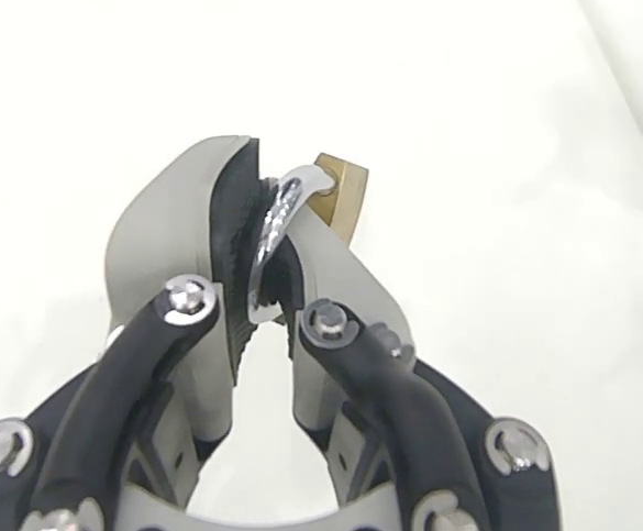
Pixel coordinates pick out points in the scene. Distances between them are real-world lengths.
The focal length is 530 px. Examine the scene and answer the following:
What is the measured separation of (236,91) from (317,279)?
11.5 centimetres

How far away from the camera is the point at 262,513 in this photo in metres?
0.22

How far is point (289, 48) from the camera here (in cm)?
19.2

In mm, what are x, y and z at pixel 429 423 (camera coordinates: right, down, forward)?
(14, 21, 76)

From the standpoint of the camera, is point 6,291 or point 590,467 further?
point 590,467

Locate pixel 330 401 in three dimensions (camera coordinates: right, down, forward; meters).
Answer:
(0.001, 0.022, 0.092)

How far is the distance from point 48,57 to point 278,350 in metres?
0.14

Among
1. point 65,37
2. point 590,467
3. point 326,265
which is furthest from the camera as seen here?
point 590,467

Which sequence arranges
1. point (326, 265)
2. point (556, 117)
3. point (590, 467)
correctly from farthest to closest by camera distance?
1. point (590, 467)
2. point (556, 117)
3. point (326, 265)

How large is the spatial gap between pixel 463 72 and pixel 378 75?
0.108 feet

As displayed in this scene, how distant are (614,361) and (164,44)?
21.8 centimetres

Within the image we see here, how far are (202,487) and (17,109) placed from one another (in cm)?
16.5

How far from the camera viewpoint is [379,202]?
20.5cm

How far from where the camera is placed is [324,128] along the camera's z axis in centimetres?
19.8

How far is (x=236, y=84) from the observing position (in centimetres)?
19.2

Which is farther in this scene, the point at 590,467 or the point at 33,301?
the point at 590,467

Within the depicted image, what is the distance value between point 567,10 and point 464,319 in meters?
0.13

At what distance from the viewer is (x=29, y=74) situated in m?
0.18

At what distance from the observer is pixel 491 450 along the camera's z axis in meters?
0.08

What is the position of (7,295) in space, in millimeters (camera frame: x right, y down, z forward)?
(-122, 12, 196)

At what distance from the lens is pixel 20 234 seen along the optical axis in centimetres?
19.3

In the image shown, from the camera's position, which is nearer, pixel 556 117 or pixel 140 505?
pixel 140 505

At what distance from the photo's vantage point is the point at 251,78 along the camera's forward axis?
7.58 inches
